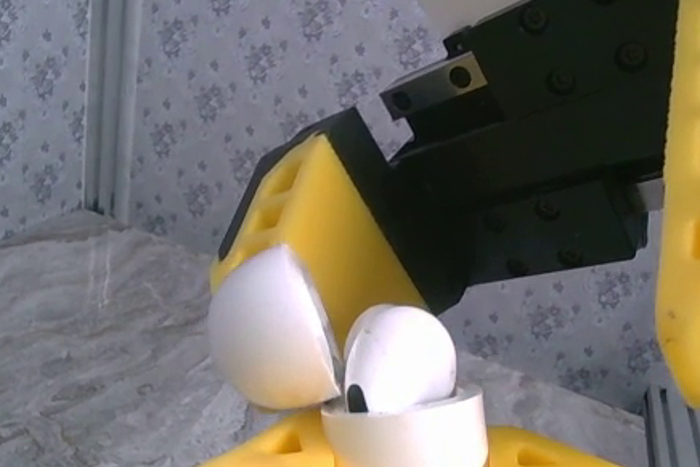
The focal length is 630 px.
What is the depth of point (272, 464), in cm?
7.5
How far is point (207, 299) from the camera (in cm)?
67.1
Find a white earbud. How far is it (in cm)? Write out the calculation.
Location: (400, 352)
Endpoints: (345, 358), (455, 358)
Span in pixels = 455 - 345 = 110 px
Real span ≈ 1.5 cm
Distance = focal length * real span / span in pixels = 630 * 1.5 / 110 = 8.6 cm
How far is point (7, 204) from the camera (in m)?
0.705
